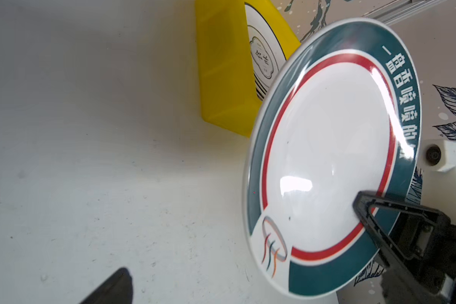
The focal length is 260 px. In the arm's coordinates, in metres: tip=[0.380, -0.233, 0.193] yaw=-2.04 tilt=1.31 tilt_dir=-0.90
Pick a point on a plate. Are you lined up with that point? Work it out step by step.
Plate: at (335, 135)
Spot straight below the gripper: (26, 302)
Offset right in the image ≈ 0.093 m
Offset up in the image ≈ 0.107 m
Image right, in the arm's axes = (cos(yaw), sin(yaw)) = (cos(-2.04), sin(-2.04)) = (-0.452, -0.892)
Image up, in the arm's axes = (-sin(yaw), cos(yaw)) = (0.892, -0.452)
Move = offset right · image right + offset up · image up = 0.093 · (-0.452, -0.892) + 0.107 · (0.892, -0.452) = (0.053, -0.131) m
New position = tip + move = (0.380, -0.233) + (0.053, -0.131) = (0.433, -0.364) m
Length of the move = √(0.053² + (-0.131)²) = 0.141 m
Lined up (within 0.02 m)? 0.141 ≥ 0.02, so no
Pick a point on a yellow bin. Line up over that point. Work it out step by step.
Yellow bin: at (247, 39)
Spot straight below the gripper: (26, 302)
Offset right in the image ≈ 0.091 m
Offset up in the image ≈ 0.280 m
Image right, in the arm's axes = (cos(yaw), sin(yaw)) = (cos(-2.04), sin(-2.04)) = (-0.452, -0.892)
Image up, in the arm's axes = (-sin(yaw), cos(yaw)) = (0.892, -0.452)
Move = offset right · image right + offset up · image up = 0.091 · (-0.452, -0.892) + 0.280 · (0.892, -0.452) = (0.209, -0.208) m
New position = tip + move = (0.380, -0.233) + (0.209, -0.208) = (0.589, -0.441) m
Length of the move = √(0.209² + (-0.208)²) = 0.295 m
Lined up before the move (within 0.02 m)? 0.295 ≥ 0.02, so no
